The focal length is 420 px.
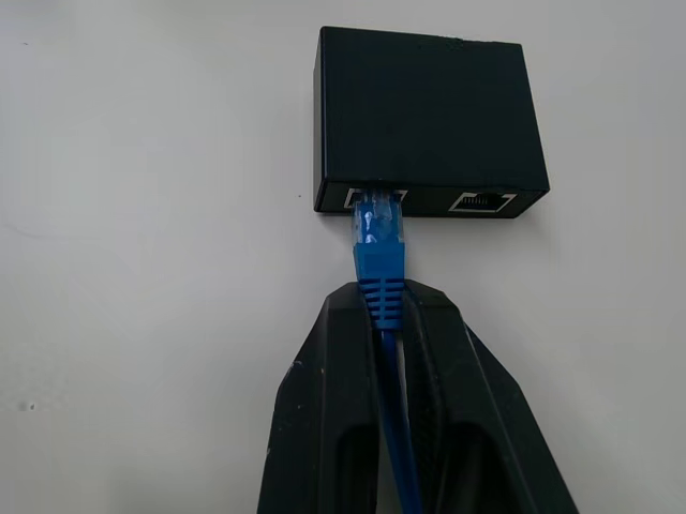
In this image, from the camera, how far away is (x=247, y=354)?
96 millimetres

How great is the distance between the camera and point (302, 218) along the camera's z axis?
0.108 meters

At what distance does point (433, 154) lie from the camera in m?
0.096

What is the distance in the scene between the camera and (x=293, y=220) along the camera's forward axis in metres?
0.108

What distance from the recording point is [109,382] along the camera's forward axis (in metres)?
0.092

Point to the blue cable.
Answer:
(379,273)

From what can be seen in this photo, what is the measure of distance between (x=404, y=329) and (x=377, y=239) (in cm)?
2.1

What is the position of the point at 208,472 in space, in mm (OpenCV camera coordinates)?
(-27, 45, 88)

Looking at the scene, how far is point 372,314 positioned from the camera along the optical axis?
90mm

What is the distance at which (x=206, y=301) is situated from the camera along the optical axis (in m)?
0.099

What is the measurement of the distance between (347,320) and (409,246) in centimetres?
4.0

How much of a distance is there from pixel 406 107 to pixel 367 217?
0.093ft

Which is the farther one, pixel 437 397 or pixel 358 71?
pixel 358 71

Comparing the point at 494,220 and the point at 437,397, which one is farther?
the point at 494,220

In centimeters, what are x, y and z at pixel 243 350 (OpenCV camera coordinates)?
(-2.1, 2.1, 9.6)

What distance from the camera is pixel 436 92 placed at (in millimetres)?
102

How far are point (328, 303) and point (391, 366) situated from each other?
0.019 meters

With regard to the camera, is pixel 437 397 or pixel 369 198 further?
pixel 369 198

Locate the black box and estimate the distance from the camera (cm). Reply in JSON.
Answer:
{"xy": [427, 114], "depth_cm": 10.0}
